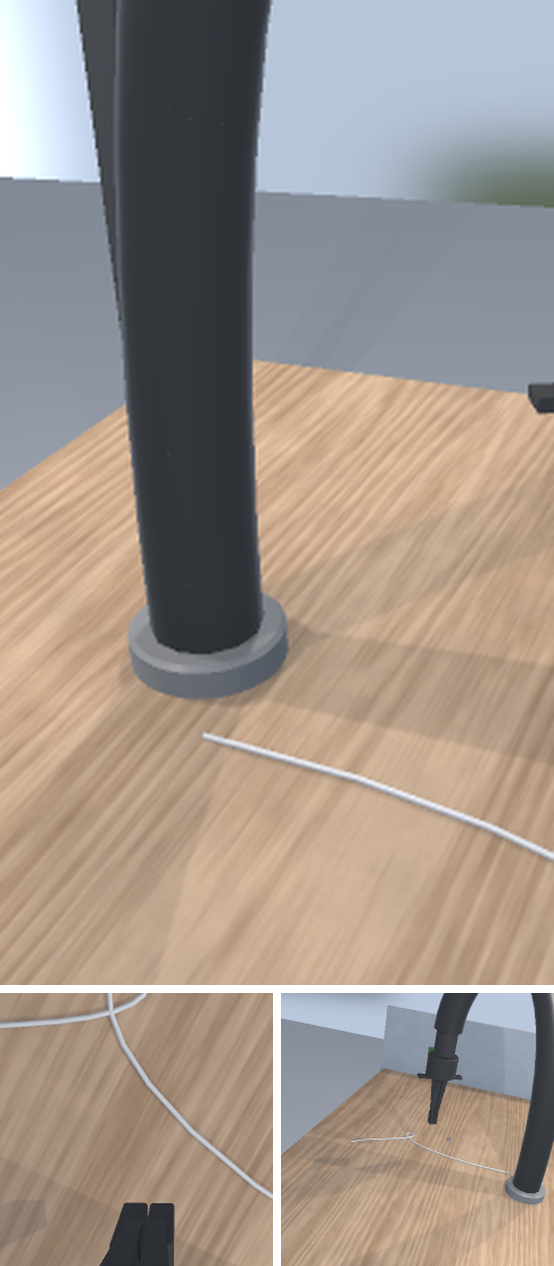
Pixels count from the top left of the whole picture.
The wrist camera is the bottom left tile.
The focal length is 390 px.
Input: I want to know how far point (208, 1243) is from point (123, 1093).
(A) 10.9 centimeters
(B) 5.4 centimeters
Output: A
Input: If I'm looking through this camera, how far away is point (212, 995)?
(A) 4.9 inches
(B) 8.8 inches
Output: B
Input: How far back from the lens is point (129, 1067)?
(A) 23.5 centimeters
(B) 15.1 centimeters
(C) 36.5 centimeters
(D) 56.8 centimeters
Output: A
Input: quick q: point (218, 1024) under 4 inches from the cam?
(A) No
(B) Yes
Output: A
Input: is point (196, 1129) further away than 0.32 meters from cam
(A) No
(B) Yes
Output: A
